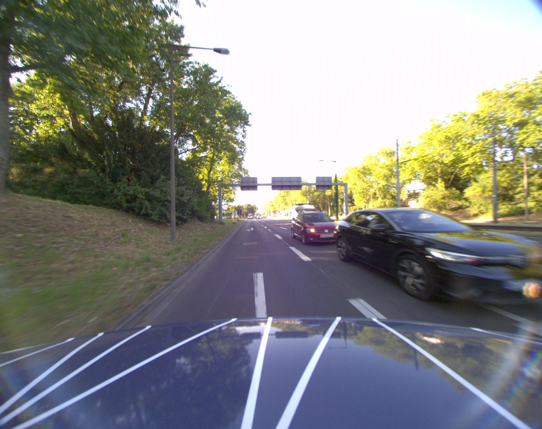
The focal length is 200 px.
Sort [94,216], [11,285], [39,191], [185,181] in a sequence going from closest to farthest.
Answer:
[11,285]
[94,216]
[39,191]
[185,181]

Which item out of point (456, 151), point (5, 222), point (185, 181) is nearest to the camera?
point (5, 222)

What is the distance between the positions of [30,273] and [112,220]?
5878 mm

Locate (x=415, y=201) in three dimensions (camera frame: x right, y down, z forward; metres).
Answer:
(40.91, -3.76, 57.44)

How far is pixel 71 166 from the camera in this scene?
11.7 metres

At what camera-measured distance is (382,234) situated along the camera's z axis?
16.2 feet

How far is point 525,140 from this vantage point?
27.3 m

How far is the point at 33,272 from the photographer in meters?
4.46

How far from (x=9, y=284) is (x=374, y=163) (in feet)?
221

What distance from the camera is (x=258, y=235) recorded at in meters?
16.0

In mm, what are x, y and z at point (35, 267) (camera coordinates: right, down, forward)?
(-5431, 1215, 4649)

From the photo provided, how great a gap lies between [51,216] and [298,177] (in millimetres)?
26130

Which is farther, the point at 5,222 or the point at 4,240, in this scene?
the point at 5,222

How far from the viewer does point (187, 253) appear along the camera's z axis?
7.96 m

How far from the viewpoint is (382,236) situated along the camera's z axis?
4.80 metres

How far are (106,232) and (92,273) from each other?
3.63 m

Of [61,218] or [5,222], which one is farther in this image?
[61,218]

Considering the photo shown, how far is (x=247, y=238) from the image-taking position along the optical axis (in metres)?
14.5

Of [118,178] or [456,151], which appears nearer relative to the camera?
[118,178]

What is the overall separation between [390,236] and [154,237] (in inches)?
406

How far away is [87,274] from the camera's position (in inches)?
201

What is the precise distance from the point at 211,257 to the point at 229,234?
790 cm

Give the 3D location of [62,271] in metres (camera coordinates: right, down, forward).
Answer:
(-5.03, 1.37, 4.87)
